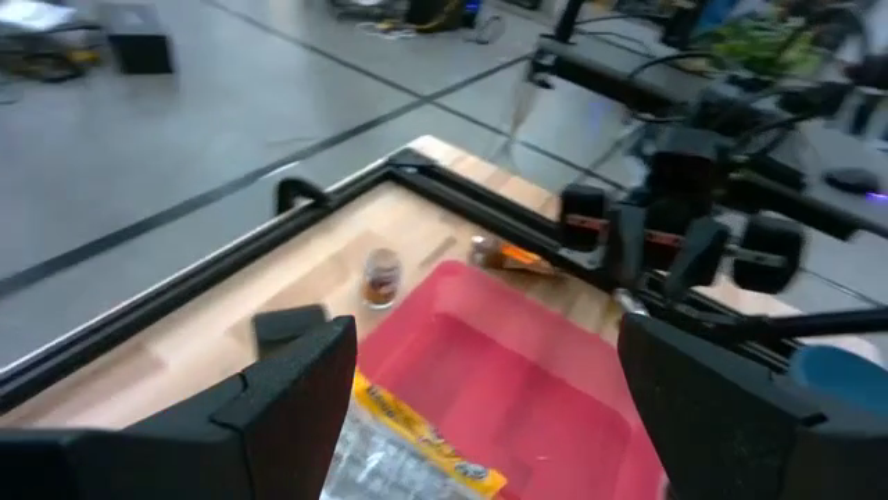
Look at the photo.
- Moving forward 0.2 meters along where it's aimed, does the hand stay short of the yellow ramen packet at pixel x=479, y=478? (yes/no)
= no
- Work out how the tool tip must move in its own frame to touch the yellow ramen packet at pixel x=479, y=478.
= right: 0.009 meters / down: 0.166 meters / forward: 0.113 meters
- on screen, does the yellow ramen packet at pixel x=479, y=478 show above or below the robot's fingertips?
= below
